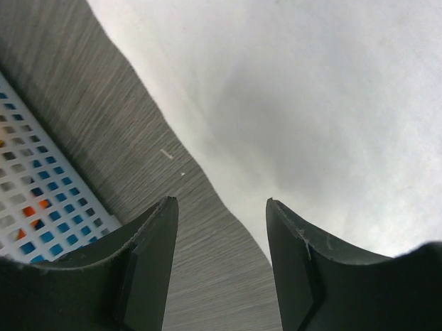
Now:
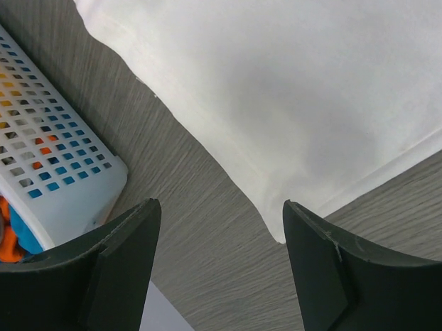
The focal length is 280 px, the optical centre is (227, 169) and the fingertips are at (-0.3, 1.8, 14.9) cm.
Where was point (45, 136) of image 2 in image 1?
[36, 202]
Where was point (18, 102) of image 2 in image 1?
[4, 156]
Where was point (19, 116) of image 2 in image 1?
[6, 178]
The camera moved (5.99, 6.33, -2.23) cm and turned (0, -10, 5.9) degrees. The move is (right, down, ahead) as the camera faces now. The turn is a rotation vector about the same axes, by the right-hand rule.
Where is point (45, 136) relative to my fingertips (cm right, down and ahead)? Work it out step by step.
Same point in image 1: (36, 202)
Lens distortion: small
With the camera's turn undone = (36, 202) rotated by (0, 10, -5.9) degrees = (104, 214)
Shift in y = 214 - 136 = 78 px
Pixels from centre = 214 - 169 = 45 px
Depth = (focal length × move down - pixels from centre × move ahead) / shift = (280 × 6.33 - 45 × (-2.23)) / 78 = (1772.4 - (-100.35)) / 78 = 1872.75 / 78 = 24.0 cm
Right of the camera ≈ -15.8 cm
Down from the camera ≈ -2.9 cm
Offset = (right, down, depth) - fingertips = (-15.8, -2.9, 24.0) - (-0.3, 1.8, 14.9) = (-15.5, -4.7, 9.1) cm
Is that point where the fingertips would close? no
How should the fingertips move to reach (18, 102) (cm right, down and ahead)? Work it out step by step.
Same point in image 1: (4, 156)
Lens distortion: small
With the camera's turn undone = (4, 156) rotated by (0, 10, -5.9) degrees = (75, 176)
Shift in y = 176 - 102 = 74 px
Pixels from centre = 176 - 169 = 7 px
Depth = (focal length × move down - pixels from centre × move ahead) / shift = (280 × 6.33 - 7 × (-2.23)) / 74 = (1772.4 - (-15.61)) / 74 = 1788.01 / 74 = 24.2 cm
Right of the camera ≈ -18.3 cm
Down from the camera ≈ -5.9 cm
Offset = (right, down, depth) - fingertips = (-18.3, -5.9, 24.2) - (-0.3, 1.8, 14.9) = (-18.0, -7.7, 9.3) cm
Is that point where the fingertips would close? no
